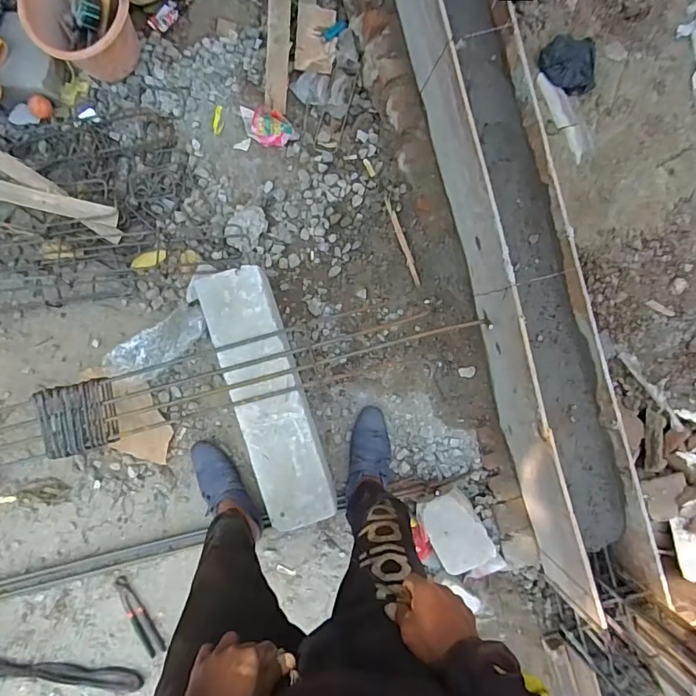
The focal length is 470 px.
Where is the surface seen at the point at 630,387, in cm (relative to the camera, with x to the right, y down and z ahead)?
(64.8, 9.1, 108.7)

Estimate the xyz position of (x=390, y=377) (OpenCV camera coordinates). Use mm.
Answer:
(111, 76, 1247)

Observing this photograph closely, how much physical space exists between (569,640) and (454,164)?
118.0 cm

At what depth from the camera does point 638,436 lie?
107.9 centimetres

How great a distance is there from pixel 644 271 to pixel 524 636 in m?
0.957

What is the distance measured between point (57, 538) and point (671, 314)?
1.610 metres

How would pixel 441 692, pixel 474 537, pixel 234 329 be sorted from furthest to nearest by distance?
1. pixel 474 537
2. pixel 234 329
3. pixel 441 692

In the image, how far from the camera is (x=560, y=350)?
3.453 feet

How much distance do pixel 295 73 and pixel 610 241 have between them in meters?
0.910

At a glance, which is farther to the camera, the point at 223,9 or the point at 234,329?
the point at 223,9

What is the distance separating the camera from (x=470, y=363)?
1.208m

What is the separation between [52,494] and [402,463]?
92.1 centimetres

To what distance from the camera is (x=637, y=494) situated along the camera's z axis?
98.4cm

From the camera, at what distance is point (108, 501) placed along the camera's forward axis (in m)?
1.253

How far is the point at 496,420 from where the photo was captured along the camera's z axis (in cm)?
120.1

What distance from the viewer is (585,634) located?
1145 mm

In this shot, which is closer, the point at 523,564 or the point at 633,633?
the point at 633,633

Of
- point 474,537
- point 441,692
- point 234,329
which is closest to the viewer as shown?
point 441,692

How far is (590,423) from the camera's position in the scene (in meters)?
1.047

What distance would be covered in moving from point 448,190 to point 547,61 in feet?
1.124

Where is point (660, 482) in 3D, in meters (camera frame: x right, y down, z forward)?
(0.720, 0.309, 1.090)

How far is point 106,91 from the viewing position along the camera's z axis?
1.211 m
